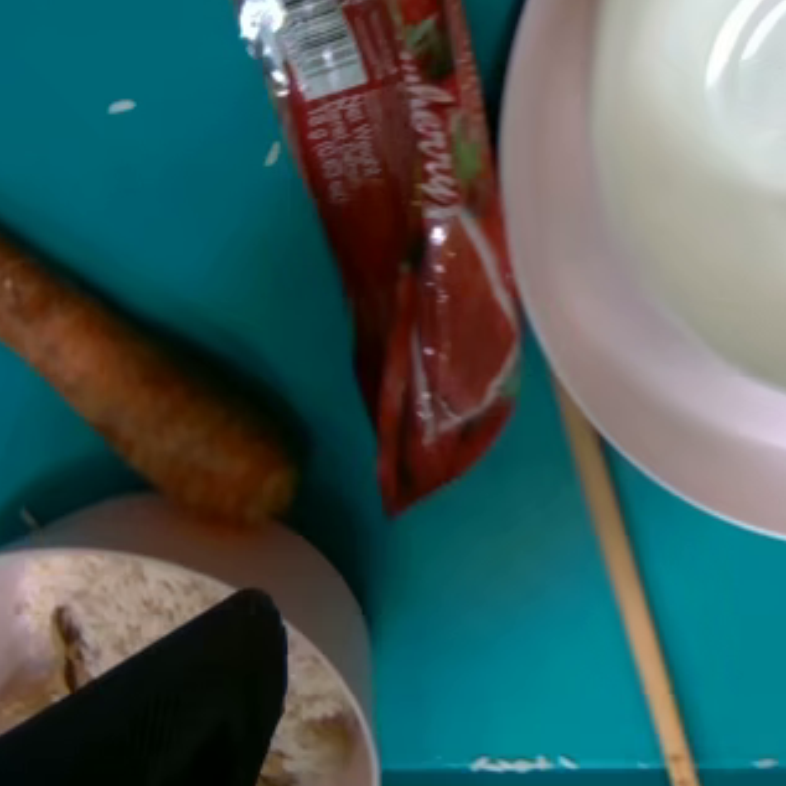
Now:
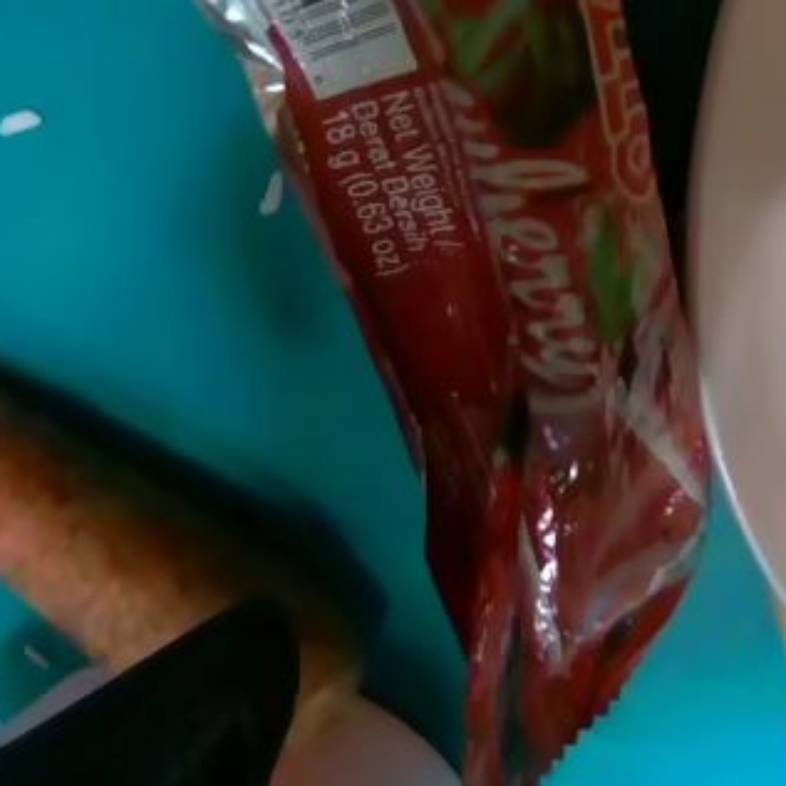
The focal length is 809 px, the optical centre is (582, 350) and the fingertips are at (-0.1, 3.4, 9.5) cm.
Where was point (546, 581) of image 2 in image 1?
[425, 362]
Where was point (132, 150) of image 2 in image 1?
[187, 127]
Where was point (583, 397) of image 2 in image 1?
[450, 209]
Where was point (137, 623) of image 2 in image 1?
[158, 419]
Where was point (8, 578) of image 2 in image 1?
[72, 390]
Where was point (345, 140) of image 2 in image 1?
[320, 123]
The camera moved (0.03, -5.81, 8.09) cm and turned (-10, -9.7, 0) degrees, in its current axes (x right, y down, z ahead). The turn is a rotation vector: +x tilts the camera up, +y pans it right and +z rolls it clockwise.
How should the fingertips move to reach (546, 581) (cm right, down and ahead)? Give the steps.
Match in image 1: (425, 362)
Lens distortion: small
Corrected for the turn = (425, 362) rotated by (10, 9.7, 0) degrees = (563, 220)
Shift in y = 220 − 581 = -361 px
Pixels from centre = 220 − 350 = -130 px
Depth = (focal length × move down − pixels from centre × move ahead) / shift = (809 × (-5.81) − (-130) × 8.09) / (-361) = (-4700.29 − (-1051.7)) / (-361) = -3648.59 / (-361) = 10.1 cm
Right of the camera = (x − centre x) × depth / focal length = (546 − 582) × 10.1 / 809 = -0.4 cm
Down from the camera = (y − centre y) × depth / focal length = (581 − 350) × 10.1 / 809 = 2.9 cm
From the fingertips = (right, down, depth) − fingertips = (-0.4, 2.9, 10.1) − (-0.1, 3.4, 9.5) = (-0.3, -0.5, 0.6) cm
Between the fingers? maybe
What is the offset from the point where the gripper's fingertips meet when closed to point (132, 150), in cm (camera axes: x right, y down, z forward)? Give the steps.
Match in image 1: (187, 127)
Lens distortion: small
Corrected for the turn = (187, 127) rotated by (10, 9.7, 0) degrees = (326, -13)
Shift in x = 326 − 132 = 194 px
Pixels from centre = 326 − 582 = -256 px
Depth = (focal length × move right − pixels from centre × move ahead) / shift = (809 × 0.03 − (-256) × 8.09) / 194 = (24.27 − (-2071.04)) / 194 = 2095.31 / 194 = 10.8 cm
Right of the camera = (x − centre x) × depth / focal length = (132 − 582) × 10.8 / 809 = -6.0 cm
Down from the camera = (y − centre y) × depth / focal length = (150 − 350) × 10.8 / 809 = -2.7 cm
From the fingertips = (right, down, depth) − fingertips = (-6.0, -2.7, 10.8) − (-0.1, 3.4, 9.5) = (-5.9, -6.1, 1.3) cm
Between the fingers? no
